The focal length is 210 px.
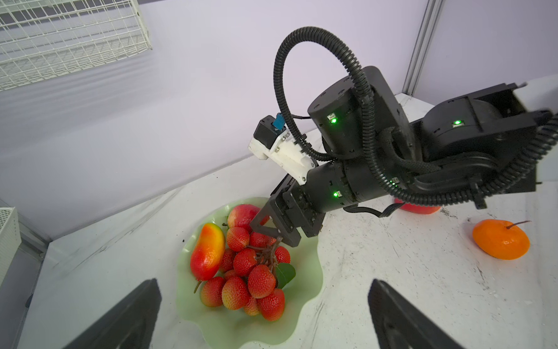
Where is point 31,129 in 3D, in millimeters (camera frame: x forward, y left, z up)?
(366, 462, 78)

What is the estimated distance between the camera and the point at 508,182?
15.9 cm

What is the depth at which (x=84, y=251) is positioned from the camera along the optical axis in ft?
1.397

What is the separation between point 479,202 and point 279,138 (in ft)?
0.623

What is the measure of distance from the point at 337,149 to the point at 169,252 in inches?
14.85

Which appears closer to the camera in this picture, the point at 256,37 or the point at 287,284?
the point at 287,284

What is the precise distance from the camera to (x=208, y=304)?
0.305 metres

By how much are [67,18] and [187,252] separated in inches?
15.39

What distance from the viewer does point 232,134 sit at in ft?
1.885

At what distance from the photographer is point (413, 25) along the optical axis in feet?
2.258

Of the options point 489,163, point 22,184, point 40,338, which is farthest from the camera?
point 22,184

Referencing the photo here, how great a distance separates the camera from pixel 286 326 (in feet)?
0.883

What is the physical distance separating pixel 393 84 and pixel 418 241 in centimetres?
59.7

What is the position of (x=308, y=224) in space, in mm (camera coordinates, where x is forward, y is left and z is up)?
(260, -34, -57)

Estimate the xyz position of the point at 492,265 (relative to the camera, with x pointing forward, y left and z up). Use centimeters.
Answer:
(35.9, -33.8, -13.5)

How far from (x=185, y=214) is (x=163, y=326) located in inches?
8.14

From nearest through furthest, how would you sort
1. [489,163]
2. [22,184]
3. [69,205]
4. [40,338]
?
[489,163]
[40,338]
[22,184]
[69,205]

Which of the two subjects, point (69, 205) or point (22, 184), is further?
point (69, 205)

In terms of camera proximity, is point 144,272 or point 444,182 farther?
point 144,272

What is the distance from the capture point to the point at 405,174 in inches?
7.70

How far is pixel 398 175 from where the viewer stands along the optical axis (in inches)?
7.98

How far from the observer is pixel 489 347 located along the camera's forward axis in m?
0.290

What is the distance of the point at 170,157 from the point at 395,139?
0.502 metres
